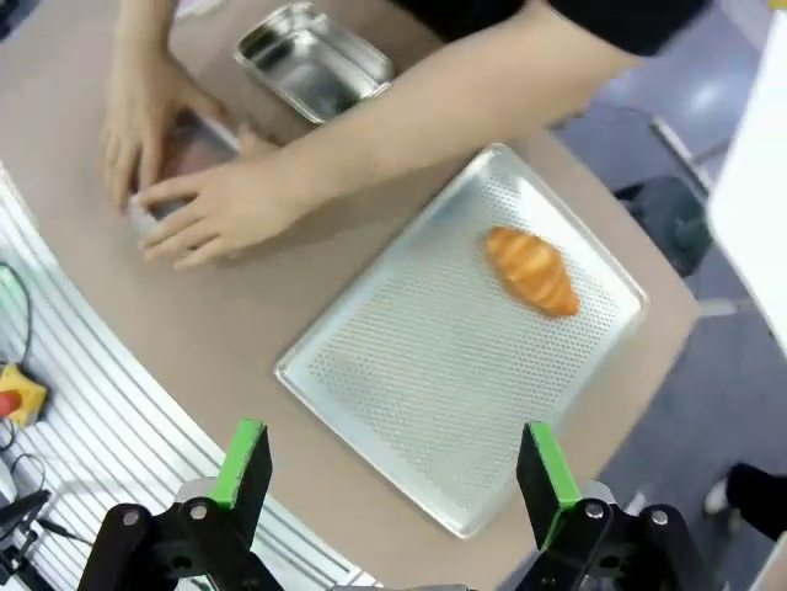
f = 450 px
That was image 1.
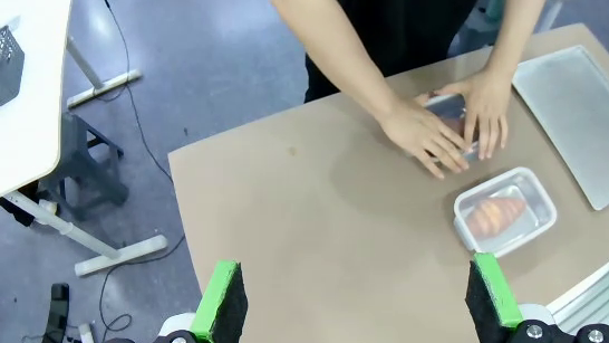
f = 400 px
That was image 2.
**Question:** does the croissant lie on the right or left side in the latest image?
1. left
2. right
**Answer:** 2.

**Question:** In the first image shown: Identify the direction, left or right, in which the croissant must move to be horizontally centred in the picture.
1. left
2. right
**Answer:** 1.

